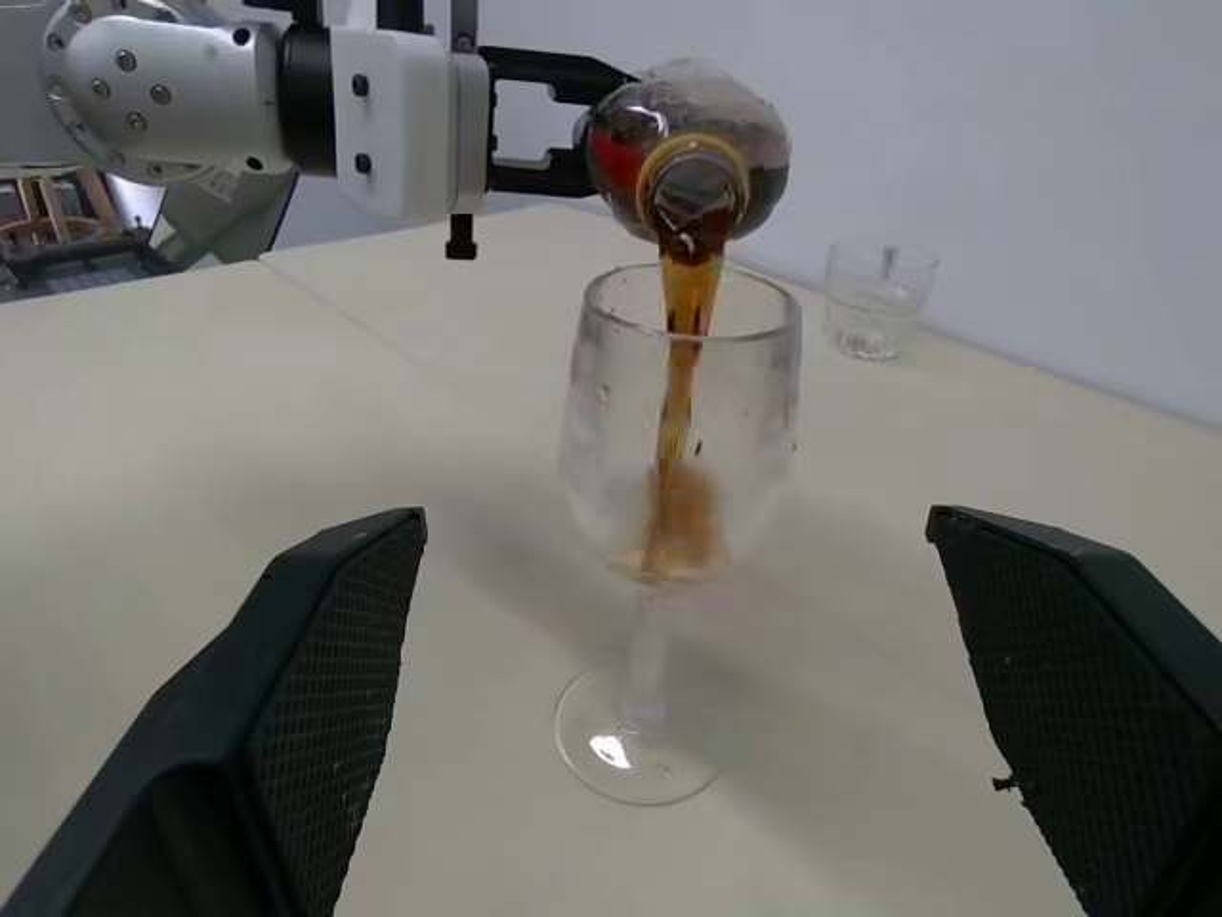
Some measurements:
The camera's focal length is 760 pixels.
nearer the camera? the thin stem at column 642, row 698 or the bottle at column 684, row 148

bottle

How much is the width of the bottle at column 684, row 148? (in inches) A rough figure will do.

2

